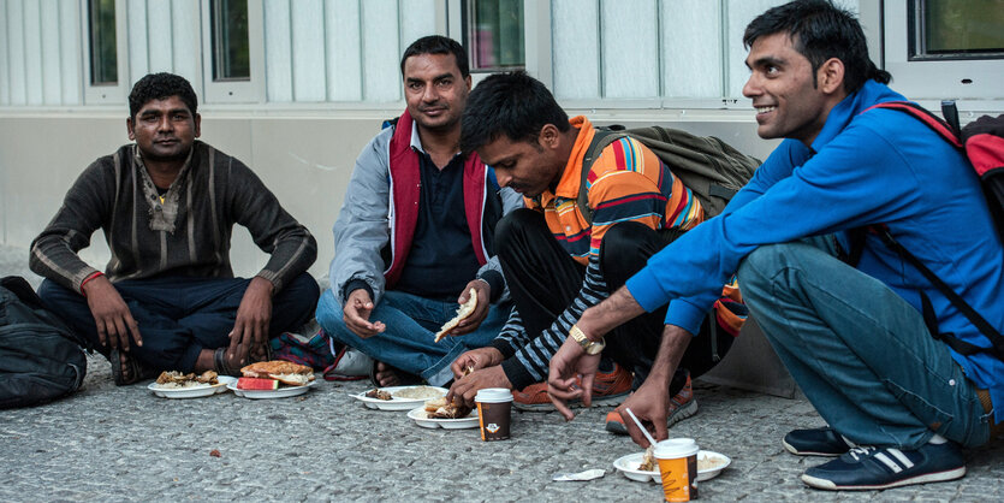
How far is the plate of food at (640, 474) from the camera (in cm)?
332.6
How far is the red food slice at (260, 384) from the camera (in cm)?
465.2
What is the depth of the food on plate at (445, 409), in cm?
402.0
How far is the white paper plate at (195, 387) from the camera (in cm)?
471.5
